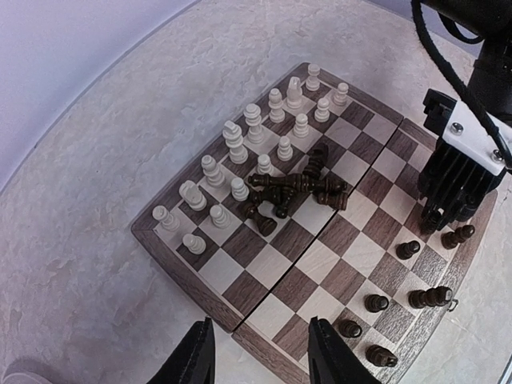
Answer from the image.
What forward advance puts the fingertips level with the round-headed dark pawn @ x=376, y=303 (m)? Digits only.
0.081
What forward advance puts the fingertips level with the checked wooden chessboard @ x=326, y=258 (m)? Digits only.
0.124
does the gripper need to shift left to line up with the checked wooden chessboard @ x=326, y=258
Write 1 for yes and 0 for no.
0
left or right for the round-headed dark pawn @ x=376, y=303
right
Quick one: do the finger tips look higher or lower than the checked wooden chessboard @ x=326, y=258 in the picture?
lower
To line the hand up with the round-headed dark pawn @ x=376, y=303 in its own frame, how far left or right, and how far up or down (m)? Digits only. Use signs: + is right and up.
(0.096, -0.084)
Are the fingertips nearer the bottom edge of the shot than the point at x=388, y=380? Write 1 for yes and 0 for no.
0
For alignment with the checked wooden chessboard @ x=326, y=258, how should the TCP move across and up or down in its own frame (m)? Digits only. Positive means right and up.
(0.059, -0.067)
